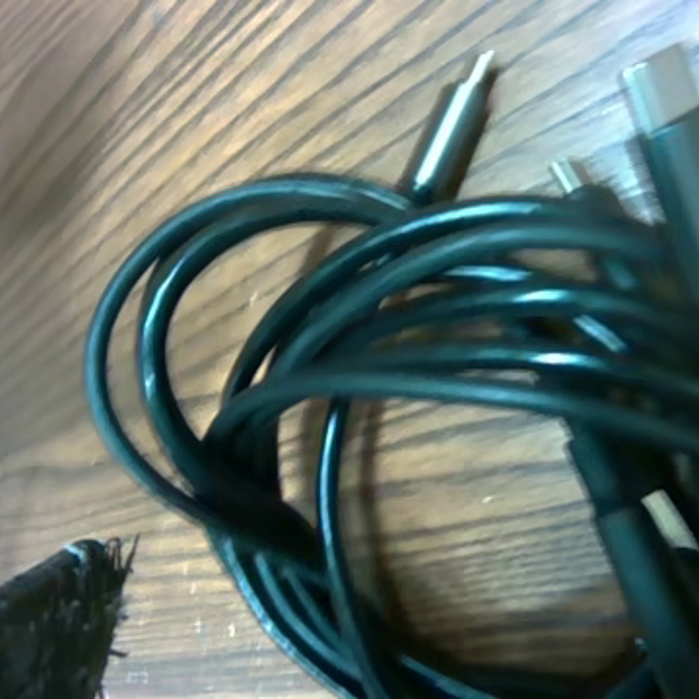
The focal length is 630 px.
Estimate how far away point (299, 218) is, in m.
0.135
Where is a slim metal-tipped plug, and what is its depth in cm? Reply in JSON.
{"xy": [447, 144], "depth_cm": 12.7}
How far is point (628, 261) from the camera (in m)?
0.103
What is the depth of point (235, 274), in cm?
16.4
